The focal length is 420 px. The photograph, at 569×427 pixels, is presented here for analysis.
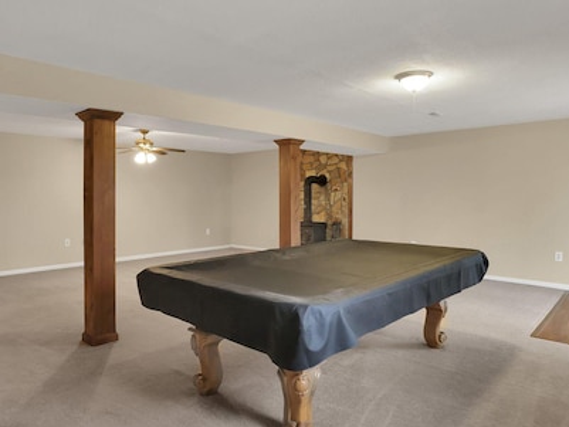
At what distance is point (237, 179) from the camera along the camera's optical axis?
9.06 m

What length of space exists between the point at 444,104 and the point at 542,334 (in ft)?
7.73

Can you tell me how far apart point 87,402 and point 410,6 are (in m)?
2.83

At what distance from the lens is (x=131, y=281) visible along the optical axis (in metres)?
5.60

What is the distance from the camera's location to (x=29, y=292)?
4.95 m

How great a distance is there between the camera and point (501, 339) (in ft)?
11.6

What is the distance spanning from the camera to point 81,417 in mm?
2262

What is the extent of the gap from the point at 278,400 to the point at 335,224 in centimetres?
547

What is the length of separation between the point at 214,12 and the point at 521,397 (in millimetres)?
2815

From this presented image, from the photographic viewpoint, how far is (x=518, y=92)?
154 inches

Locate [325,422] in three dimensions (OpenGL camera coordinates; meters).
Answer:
(0.21, -1.10, -2.25)

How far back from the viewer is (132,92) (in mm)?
3490

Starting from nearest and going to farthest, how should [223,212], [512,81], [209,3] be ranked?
[209,3] < [512,81] < [223,212]

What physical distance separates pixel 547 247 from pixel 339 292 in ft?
15.1

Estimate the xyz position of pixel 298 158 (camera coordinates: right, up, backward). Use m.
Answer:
(0.18, 0.72, -5.36)

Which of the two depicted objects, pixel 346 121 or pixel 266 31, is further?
pixel 346 121

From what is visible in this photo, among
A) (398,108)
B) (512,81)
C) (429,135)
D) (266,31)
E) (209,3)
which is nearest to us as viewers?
(209,3)

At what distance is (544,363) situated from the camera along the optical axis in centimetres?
306

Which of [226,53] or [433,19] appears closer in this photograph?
[433,19]

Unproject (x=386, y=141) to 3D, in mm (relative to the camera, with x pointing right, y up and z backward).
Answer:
(1660, 1191, -6819)

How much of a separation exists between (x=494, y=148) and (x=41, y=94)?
18.0ft

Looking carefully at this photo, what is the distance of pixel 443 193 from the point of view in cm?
635

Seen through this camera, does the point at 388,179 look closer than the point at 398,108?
No
